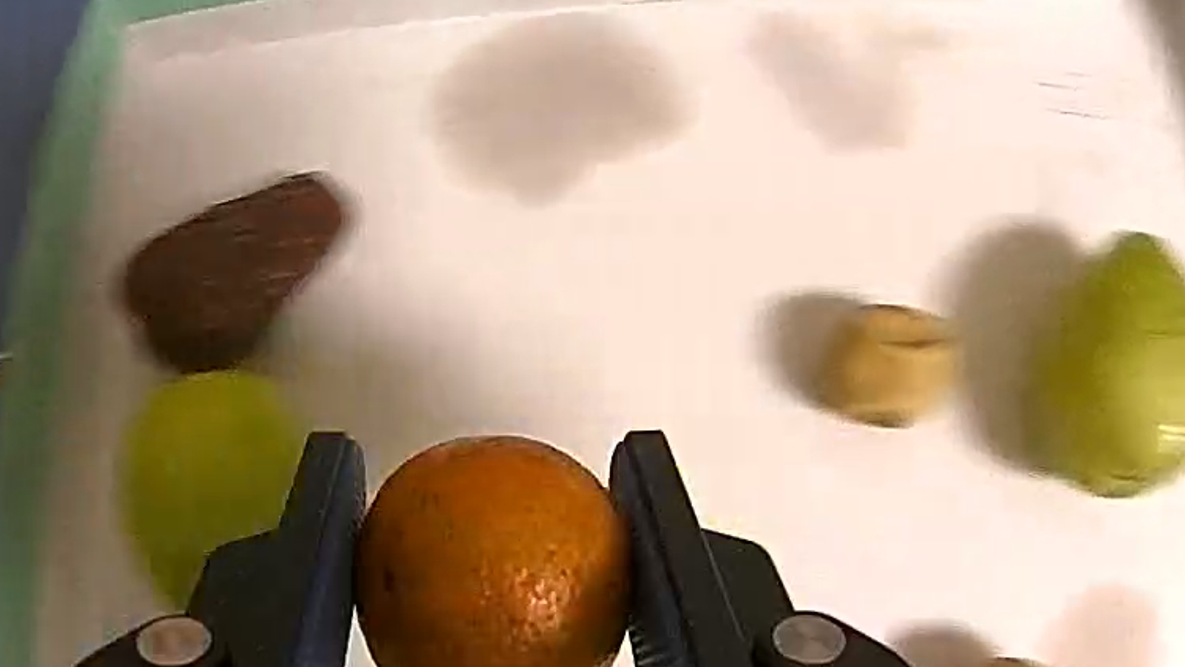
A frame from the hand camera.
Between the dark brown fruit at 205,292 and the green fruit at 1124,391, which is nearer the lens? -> the green fruit
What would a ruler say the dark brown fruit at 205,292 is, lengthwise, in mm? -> 52 millimeters
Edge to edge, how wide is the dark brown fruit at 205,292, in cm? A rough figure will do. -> 3 centimeters
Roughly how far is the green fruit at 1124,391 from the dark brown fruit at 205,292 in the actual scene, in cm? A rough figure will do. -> 18 centimeters
